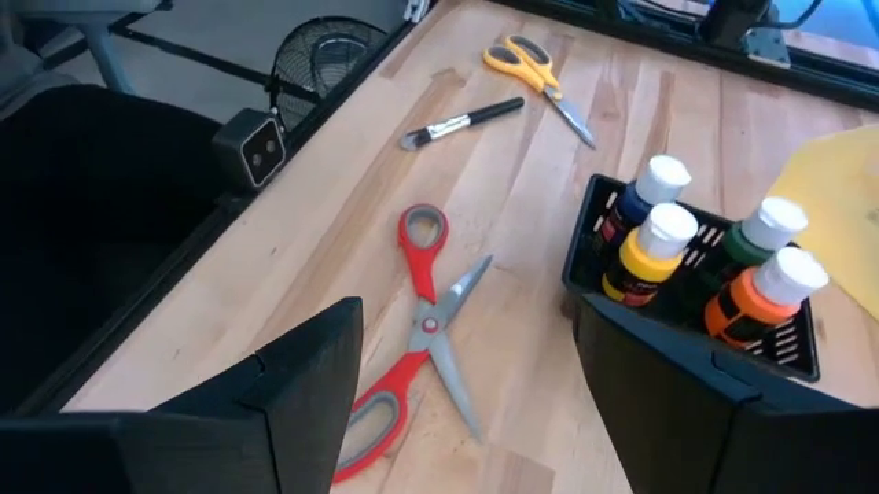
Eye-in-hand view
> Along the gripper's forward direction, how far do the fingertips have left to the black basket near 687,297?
The black basket near 687,297 is 19.2 centimeters ahead.
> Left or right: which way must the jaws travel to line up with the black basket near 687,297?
I'm going with right.
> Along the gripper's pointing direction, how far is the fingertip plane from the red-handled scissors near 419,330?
16.4 centimeters.
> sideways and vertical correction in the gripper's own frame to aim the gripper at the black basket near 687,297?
Move the gripper 17.0 centimeters right and 9.2 centimeters down.
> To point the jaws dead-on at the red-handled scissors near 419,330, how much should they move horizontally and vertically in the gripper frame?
You'd move 2.2 centimeters left and 10.2 centimeters down.
